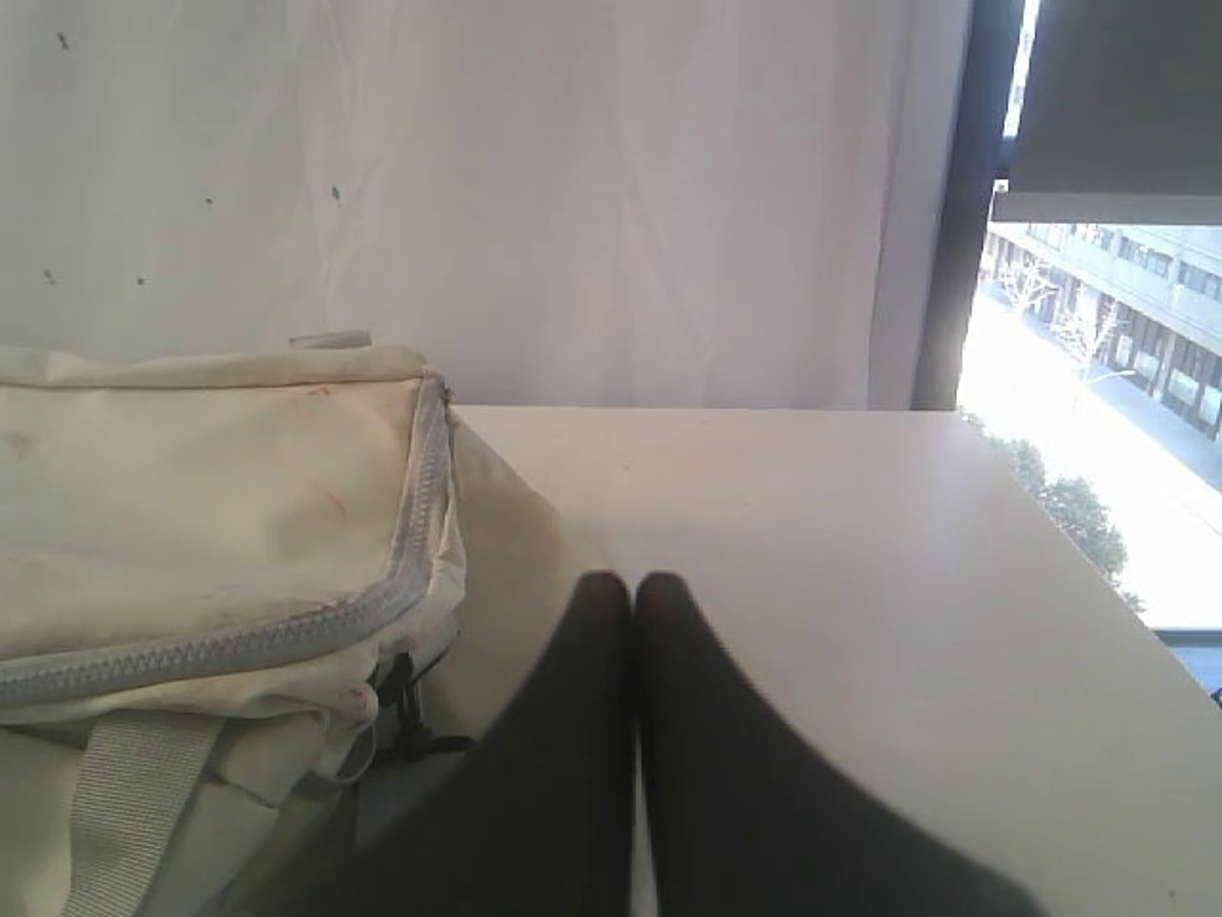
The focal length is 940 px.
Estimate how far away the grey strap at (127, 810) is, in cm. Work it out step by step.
Actual span ≈ 2.7 cm
Edges: (77, 789), (174, 830)
Apparent span = √((174 − 77)² + (830 − 789)²) = 105 px
Depth = focal length × actual span / apparent span = 940 × 2.7 / 105 = 24.2 cm
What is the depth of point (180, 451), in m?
0.408
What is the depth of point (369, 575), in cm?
32.3
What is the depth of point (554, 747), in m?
0.079
